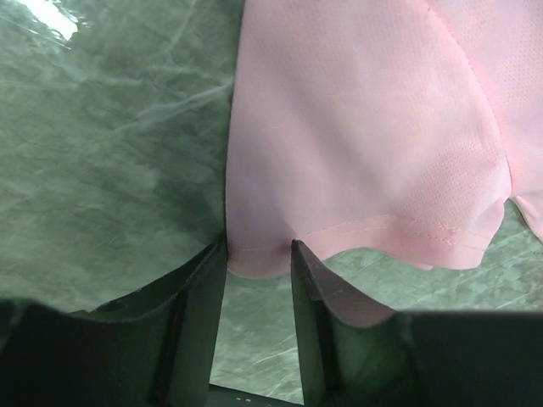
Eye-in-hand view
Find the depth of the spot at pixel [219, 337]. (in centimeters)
It's 19.4 centimeters away.
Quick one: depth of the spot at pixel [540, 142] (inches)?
Depth: 6.2 inches.
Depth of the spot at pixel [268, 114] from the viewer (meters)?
Roughly 0.118 meters from the viewpoint.
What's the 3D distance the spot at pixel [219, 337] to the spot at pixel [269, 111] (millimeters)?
Best guess: 138 millimeters.
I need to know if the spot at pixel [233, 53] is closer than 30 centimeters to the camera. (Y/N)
Y
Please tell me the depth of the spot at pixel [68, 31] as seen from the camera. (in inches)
Around 3.5 inches.
